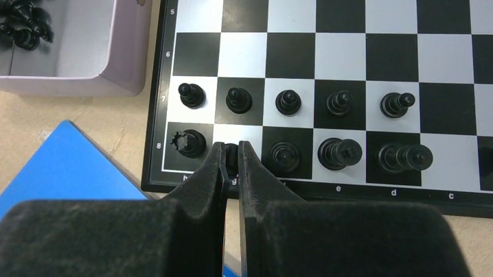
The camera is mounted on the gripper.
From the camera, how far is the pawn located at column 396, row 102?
~17.2 centimeters

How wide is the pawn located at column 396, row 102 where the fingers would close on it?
~1.9 centimeters

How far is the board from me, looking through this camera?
~19.5 centimeters

